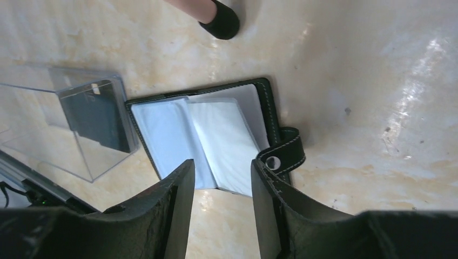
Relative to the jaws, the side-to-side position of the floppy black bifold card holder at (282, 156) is 1.6 in right.
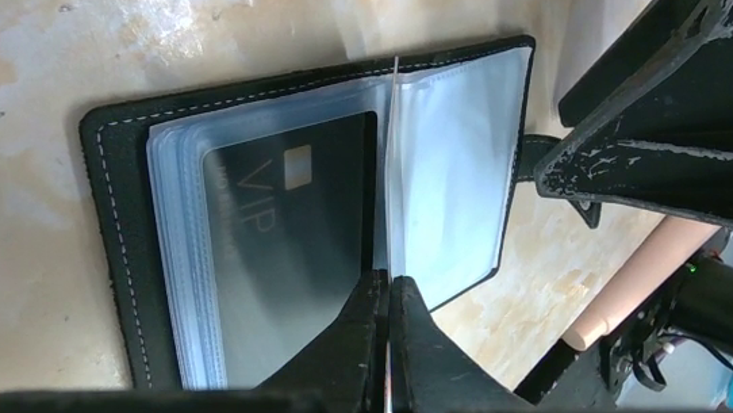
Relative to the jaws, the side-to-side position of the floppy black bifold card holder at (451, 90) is 0.8 in right.
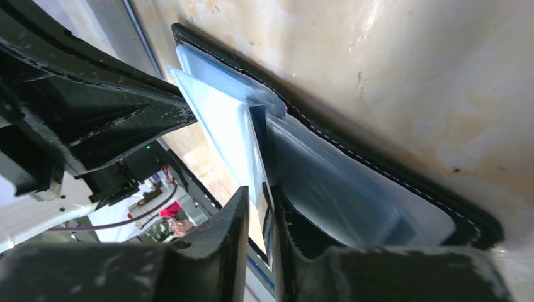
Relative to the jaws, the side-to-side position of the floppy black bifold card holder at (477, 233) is 2.2 in right.
